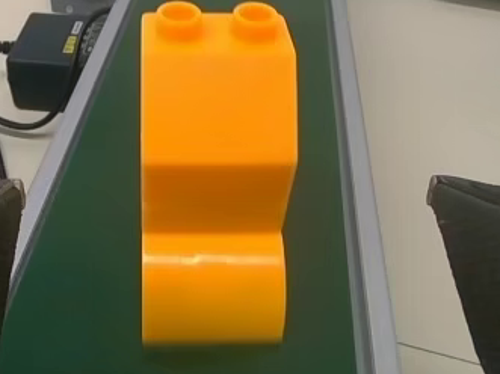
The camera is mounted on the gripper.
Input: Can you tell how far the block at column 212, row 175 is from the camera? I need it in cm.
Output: Its depth is about 10.8 cm.
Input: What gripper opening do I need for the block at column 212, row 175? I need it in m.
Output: I'd estimate 0.028 m.
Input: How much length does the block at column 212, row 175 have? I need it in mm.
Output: Looks like 67 mm.
